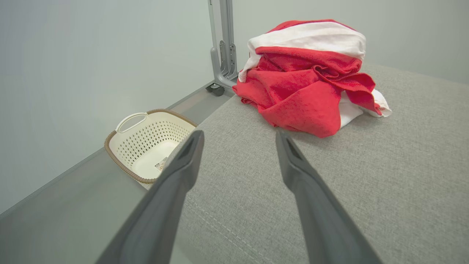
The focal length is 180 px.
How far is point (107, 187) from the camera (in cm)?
60.0
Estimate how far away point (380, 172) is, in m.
0.188
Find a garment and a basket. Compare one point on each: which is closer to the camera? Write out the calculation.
Garment: at (311, 77), depth ≈ 21.1 cm
Basket: at (128, 141), depth ≈ 62.3 cm
Comparison: 21.1 < 62.3
Closer to the camera: garment
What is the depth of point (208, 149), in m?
0.252
